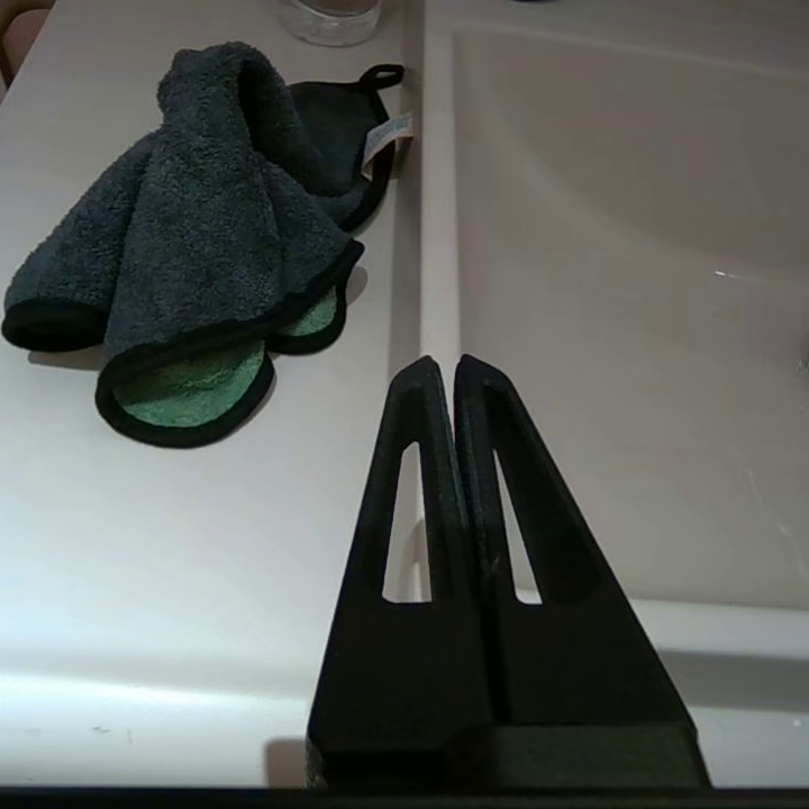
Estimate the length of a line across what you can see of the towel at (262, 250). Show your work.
Physical size: about 11.9 cm
Edge pixels: (125, 150), (346, 312)
Size in pixels = sqrt((346 - 125)^2 + (312 - 150)^2) = 274 px
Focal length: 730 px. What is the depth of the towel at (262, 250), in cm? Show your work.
Depth = focal length * physical size / size in pixels = 730 * 11.9 / 274 = 31.7 cm
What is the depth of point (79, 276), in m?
0.286
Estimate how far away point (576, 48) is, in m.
0.421
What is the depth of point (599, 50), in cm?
42.1
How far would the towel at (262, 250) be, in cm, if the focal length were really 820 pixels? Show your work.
Depth = focal length * physical size / size in pixels = 820 * 11.9 / 274 = 35.6 cm
